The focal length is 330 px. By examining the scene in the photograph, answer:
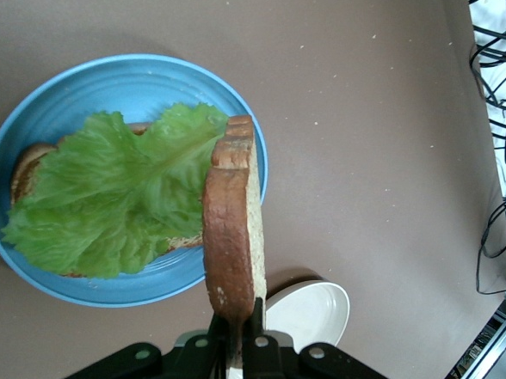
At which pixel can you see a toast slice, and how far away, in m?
[23, 166], 0.208 m

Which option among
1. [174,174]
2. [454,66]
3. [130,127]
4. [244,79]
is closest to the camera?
[174,174]

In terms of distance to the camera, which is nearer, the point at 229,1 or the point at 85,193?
the point at 85,193

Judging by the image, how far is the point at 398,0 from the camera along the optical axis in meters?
0.331

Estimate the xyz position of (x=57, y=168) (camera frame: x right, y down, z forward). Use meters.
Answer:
(-0.117, -0.012, 0.202)

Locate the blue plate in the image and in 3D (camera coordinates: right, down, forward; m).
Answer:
(112, 73), at (-0.090, -0.074, 0.214)

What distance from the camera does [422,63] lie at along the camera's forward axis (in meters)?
0.388

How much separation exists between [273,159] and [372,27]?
0.165 m

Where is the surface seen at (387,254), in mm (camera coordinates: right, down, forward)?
(216, 105, 529)

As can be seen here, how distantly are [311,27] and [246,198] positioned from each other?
22.0 cm

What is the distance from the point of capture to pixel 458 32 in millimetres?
400

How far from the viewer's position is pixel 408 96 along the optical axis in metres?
0.399

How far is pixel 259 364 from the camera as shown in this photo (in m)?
0.100

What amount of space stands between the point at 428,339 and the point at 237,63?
872 mm

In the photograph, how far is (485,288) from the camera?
91.4 centimetres

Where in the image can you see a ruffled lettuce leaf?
[119,197]

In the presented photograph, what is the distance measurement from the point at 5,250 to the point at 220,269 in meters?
0.168

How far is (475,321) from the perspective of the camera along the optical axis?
100.5cm

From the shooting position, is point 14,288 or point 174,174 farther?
point 14,288

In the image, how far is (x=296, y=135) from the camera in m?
0.331
